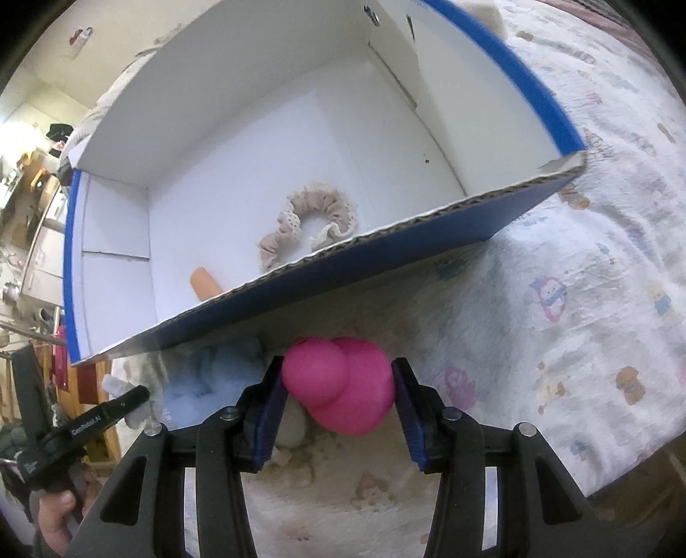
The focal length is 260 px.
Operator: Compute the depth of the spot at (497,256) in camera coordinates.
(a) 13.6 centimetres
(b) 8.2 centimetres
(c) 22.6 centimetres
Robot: (a) 13.6 centimetres
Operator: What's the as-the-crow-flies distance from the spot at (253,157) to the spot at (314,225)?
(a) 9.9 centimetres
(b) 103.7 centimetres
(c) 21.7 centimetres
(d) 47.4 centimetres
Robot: (a) 9.9 centimetres
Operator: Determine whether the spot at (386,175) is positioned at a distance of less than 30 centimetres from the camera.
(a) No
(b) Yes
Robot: (b) Yes
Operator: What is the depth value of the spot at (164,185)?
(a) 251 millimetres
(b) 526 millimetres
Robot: (a) 251 millimetres
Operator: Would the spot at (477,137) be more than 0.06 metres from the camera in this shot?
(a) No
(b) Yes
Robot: (b) Yes
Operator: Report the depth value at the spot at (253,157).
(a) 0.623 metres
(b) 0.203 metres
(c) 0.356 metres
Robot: (b) 0.203 metres
